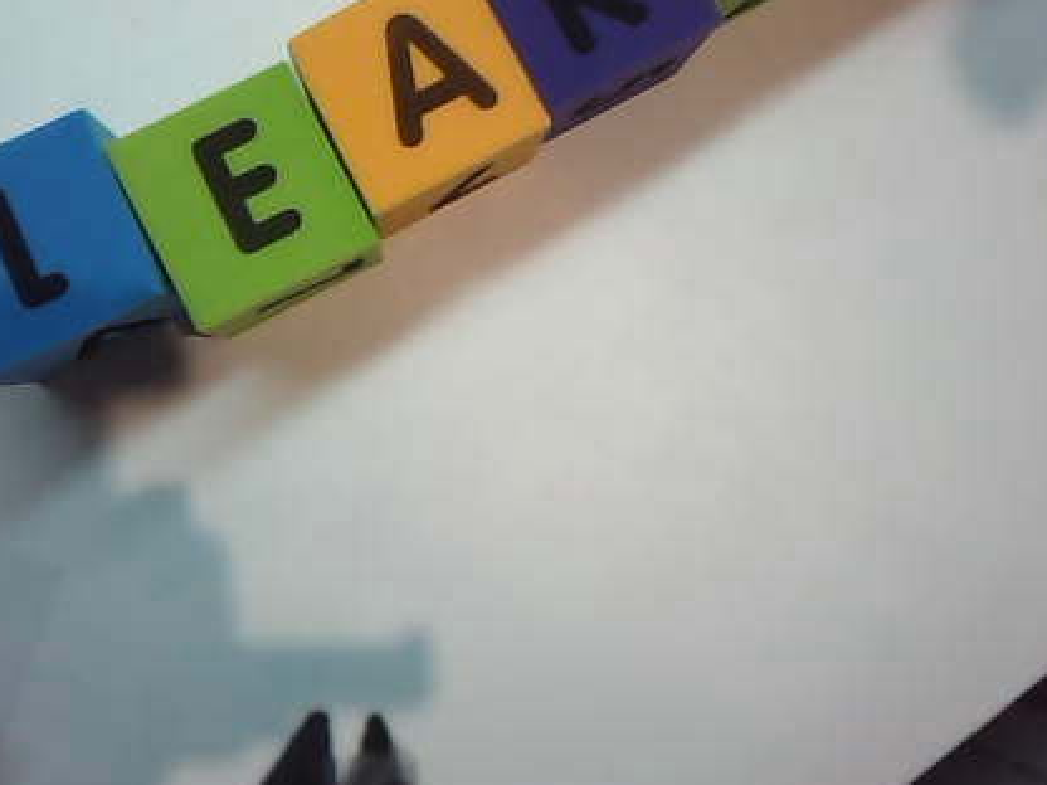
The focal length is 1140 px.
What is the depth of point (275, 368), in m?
0.324
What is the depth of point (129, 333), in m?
0.322
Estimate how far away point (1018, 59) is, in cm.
34.1
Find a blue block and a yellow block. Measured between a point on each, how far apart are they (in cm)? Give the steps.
Blue block: at (26, 242), depth ≈ 27.0 cm
Yellow block: at (419, 86), depth ≈ 27.9 cm
Offset across the image ≈ 10.0 cm
Depth offset = 27.9 − 27.0 = 0.9 cm
Straight-line distance = √(offset across the image² + depth offset²) = √(10.0² + 0.9²) = 10.0 cm
